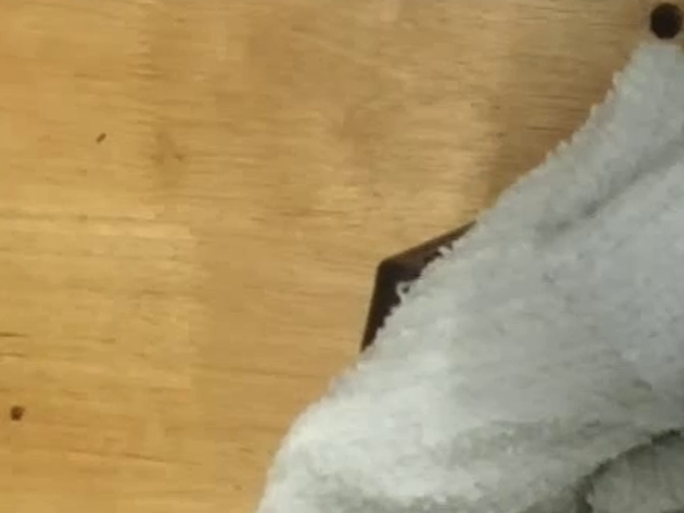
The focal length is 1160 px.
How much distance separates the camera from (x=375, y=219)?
1.118 ft

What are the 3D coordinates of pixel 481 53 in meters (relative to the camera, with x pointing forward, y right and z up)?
(0.328, 0.039, 0.057)

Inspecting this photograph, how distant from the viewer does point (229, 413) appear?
35.8cm

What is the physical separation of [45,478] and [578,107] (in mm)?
197

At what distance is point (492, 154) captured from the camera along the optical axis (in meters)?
0.330

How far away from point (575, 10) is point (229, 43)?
98 mm

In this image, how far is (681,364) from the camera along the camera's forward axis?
6.14 inches

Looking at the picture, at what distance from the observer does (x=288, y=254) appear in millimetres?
348

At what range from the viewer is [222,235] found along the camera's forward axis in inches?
13.87

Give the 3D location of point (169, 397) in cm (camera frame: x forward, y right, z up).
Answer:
(36.1, -5.0, -4.3)

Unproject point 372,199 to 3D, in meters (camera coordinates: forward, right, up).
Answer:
(0.340, 0.009, 0.016)

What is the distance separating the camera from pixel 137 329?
0.362 m

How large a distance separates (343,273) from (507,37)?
0.270 feet

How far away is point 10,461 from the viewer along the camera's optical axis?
376 mm

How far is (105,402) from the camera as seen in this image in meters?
0.367

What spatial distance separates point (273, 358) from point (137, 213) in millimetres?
58

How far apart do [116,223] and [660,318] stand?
23.1 cm
